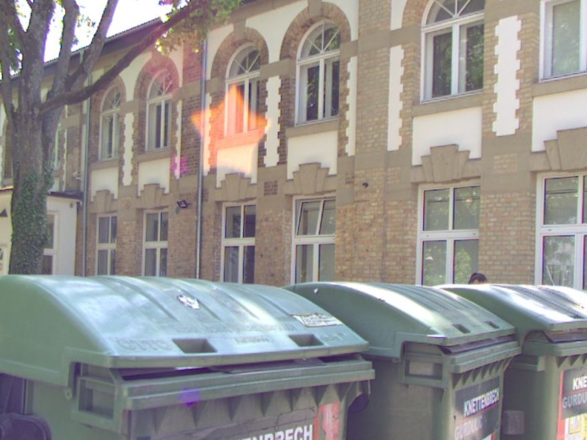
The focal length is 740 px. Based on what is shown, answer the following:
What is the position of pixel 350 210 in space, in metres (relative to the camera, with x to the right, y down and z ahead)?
(1.03, -0.15, 14.47)

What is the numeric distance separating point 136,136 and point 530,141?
33.0ft

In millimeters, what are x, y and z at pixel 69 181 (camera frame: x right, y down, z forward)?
(-6411, -1095, 20464)

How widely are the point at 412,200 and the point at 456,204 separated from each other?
2.44 ft

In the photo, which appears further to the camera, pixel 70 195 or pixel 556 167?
pixel 70 195

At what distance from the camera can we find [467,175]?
1311 centimetres

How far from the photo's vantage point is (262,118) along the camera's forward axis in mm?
16073

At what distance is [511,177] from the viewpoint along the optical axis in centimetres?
1263

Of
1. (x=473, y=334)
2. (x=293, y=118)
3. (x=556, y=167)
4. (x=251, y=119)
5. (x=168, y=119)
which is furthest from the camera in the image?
(x=168, y=119)

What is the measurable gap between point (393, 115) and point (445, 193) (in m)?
1.65

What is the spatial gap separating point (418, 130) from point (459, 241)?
6.65 feet

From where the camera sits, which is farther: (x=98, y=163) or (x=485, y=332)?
(x=98, y=163)

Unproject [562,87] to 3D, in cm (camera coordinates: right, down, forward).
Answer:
(402, -191, 1217)

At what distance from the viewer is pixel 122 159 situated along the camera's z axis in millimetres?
19105

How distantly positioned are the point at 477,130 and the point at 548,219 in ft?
5.97

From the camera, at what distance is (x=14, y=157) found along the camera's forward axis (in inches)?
490

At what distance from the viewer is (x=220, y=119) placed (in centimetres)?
1701

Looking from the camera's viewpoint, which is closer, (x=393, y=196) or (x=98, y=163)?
(x=393, y=196)

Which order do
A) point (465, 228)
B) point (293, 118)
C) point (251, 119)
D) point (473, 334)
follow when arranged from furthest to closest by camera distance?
1. point (251, 119)
2. point (293, 118)
3. point (465, 228)
4. point (473, 334)

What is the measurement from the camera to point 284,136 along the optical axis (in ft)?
51.1

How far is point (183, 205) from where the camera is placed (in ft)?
56.8

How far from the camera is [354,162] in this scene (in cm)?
1441

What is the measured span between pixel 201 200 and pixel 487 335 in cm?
1406
